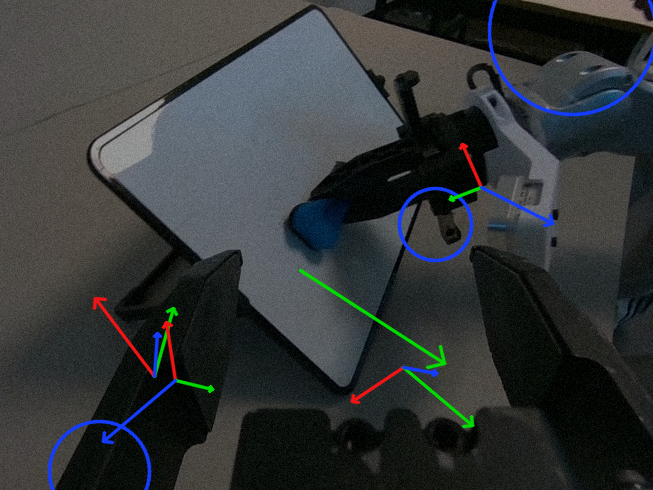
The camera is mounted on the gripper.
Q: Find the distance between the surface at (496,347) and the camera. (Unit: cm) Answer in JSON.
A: {"answer_cm": 9.9}
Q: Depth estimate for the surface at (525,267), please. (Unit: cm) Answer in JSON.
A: {"answer_cm": 9.2}
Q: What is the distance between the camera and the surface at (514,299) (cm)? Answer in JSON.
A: {"answer_cm": 9.0}
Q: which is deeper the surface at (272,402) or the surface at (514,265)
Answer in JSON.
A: {"answer": "surface at (272,402)"}
